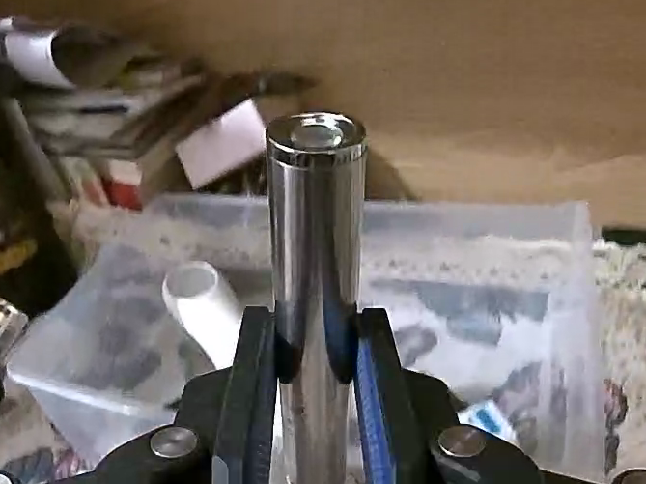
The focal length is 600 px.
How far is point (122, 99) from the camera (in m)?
0.377
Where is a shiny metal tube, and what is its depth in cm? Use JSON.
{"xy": [315, 151], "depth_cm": 9.3}
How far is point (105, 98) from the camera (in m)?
0.382
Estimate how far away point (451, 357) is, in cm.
30.7
